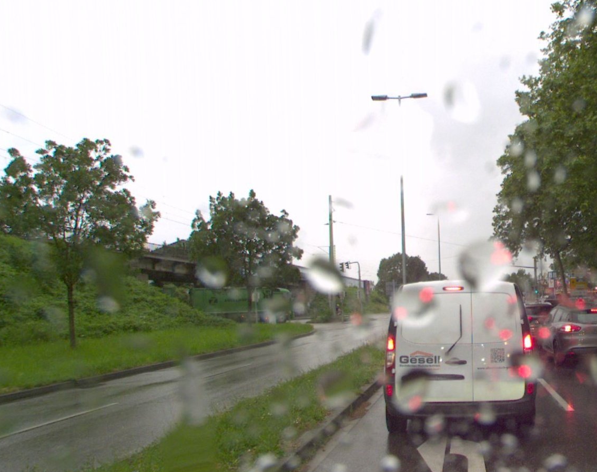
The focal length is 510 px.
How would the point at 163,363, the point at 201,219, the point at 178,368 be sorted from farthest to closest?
the point at 201,219, the point at 178,368, the point at 163,363

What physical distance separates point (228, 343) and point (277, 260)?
382 inches

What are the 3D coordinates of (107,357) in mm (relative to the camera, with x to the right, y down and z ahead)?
(-5812, 4017, 19125)

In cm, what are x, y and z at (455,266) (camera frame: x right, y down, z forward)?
(169, 31, 532)

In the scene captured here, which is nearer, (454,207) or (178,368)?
(454,207)

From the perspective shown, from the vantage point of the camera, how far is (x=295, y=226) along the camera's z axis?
35699 millimetres

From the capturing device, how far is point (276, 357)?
1793 centimetres

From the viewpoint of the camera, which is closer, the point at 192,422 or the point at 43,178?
the point at 192,422

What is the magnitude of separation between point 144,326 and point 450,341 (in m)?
25.9

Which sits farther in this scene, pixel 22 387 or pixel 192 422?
pixel 22 387

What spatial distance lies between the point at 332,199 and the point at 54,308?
1249 inches

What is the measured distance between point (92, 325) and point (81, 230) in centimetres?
614

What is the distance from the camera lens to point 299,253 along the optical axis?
111ft

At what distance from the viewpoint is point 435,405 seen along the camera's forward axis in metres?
5.16

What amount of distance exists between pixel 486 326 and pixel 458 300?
422 millimetres

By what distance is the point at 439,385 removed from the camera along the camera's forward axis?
17.1 feet

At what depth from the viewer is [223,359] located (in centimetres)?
2253

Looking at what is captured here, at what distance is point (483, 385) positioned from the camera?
504 cm

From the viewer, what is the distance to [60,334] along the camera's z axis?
24.4 meters

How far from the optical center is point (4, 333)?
22299mm

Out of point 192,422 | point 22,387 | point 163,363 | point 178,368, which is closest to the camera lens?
point 192,422

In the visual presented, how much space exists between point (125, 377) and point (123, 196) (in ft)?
25.1

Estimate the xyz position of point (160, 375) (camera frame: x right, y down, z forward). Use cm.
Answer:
(-408, 448, 1817)
